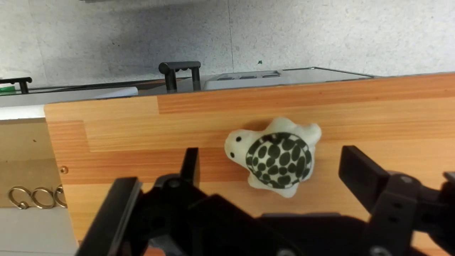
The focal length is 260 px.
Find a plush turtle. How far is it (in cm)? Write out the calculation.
Position in the image: (280, 160)
Edge pixels: (224, 143), (314, 164)
Span in the image = √((314 − 224)² + (164 − 143)²) = 92 px
Real span ≈ 6.8 cm
Depth = focal length × real span / span in the image = 260 × 6.8 / 92 = 19.2 cm
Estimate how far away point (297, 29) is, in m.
0.71
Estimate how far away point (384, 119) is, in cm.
19.7
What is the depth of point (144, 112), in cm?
21.8
